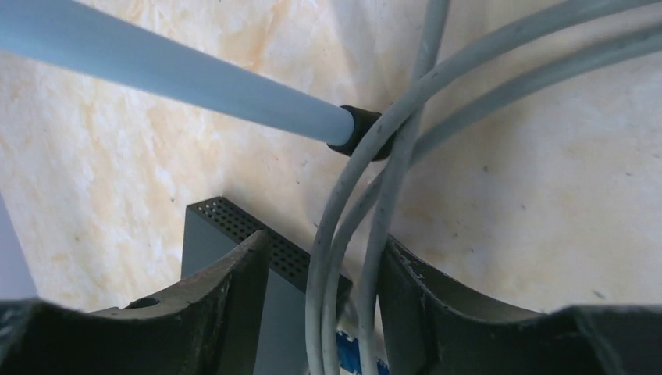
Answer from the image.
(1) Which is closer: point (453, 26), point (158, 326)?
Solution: point (158, 326)
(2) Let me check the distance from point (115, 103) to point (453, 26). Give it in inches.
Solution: 9.9 inches
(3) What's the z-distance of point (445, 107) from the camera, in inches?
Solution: 4.9 inches
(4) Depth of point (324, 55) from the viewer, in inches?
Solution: 5.8 inches
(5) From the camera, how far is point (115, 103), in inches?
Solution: 10.1 inches
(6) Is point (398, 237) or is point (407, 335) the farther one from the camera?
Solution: point (398, 237)
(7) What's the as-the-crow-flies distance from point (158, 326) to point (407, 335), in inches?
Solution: 2.2 inches
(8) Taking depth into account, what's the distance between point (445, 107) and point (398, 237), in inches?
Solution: 2.2 inches
